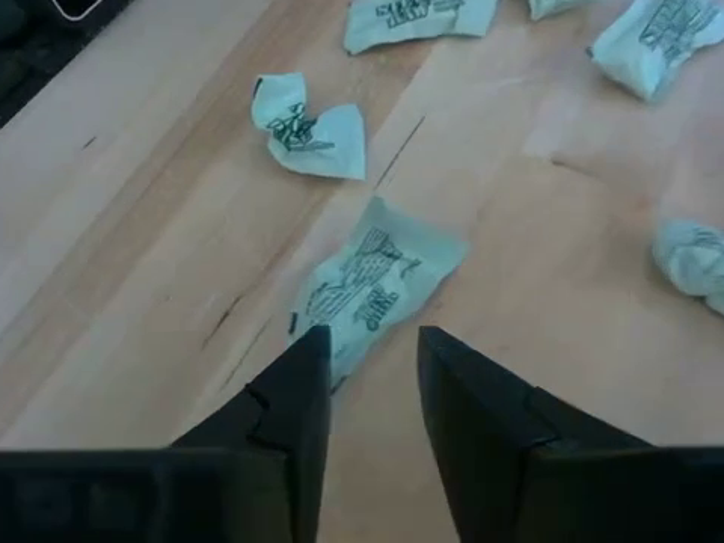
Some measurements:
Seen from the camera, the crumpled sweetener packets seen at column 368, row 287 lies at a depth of 13.7 centimeters.
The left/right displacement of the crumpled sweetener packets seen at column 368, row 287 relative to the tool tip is 0.2 centimeters left.
